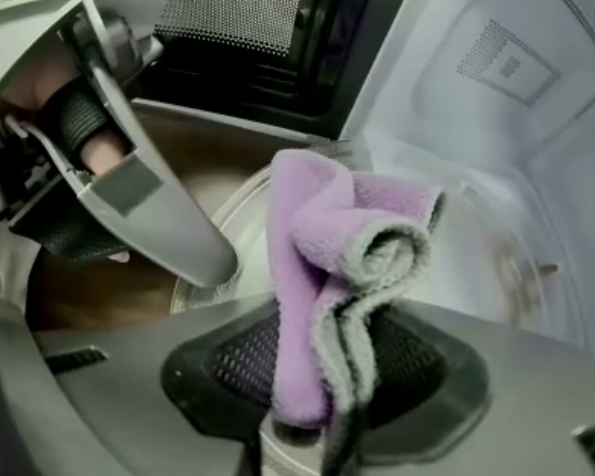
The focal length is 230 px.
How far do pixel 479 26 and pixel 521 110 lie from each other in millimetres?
136

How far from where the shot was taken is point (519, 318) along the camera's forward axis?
5.51 inches

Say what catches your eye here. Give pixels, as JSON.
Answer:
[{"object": "cloth", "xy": [318, 267]}]

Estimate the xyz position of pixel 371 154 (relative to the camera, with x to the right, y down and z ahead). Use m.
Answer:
(0.058, -0.064, 0.166)

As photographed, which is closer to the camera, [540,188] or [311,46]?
[311,46]

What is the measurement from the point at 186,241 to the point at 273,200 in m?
0.043

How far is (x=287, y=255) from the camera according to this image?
3.95 inches

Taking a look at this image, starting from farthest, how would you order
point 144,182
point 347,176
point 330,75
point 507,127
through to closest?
point 507,127, point 330,75, point 347,176, point 144,182

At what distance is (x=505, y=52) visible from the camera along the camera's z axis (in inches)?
4.16

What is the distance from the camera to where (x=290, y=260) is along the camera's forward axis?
0.099 metres

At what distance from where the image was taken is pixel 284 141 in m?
0.215

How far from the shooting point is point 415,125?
16.9 cm

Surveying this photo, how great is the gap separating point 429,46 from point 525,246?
0.688 feet

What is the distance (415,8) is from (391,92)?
6.3 centimetres

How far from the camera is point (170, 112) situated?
0.194 m

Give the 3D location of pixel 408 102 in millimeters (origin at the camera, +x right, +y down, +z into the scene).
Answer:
(86, -104, 147)

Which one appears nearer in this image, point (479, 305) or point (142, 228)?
point (142, 228)

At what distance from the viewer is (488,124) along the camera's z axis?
0.178 metres
